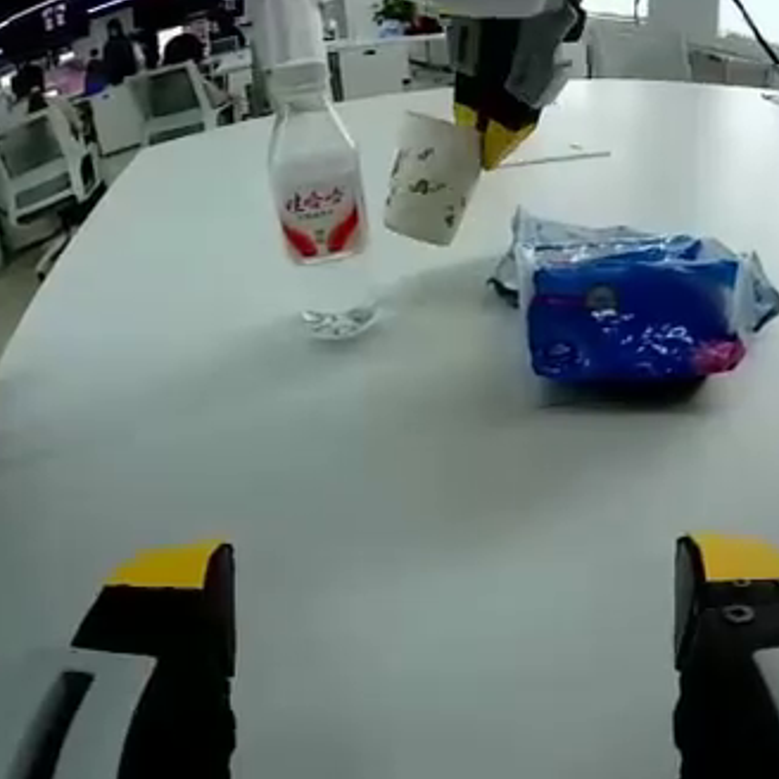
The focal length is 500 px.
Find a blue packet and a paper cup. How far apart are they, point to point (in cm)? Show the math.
Blue packet: pixel (635, 307), depth ~ 28.2 cm
Paper cup: pixel (431, 181), depth ~ 31.1 cm
Offset across the image ~ 14.6 cm
Depth offset = 31.1 - 28.2 = 2.9 cm
Total distance = sqrt(offset across the image**2 + depth offset**2) = sqrt(14.6**2 + 2.9**2) = 14.9 cm
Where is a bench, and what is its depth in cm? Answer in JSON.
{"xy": [393, 545], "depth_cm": 20.6}
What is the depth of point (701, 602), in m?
0.078
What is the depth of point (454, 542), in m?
0.207
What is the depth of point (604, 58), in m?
1.670
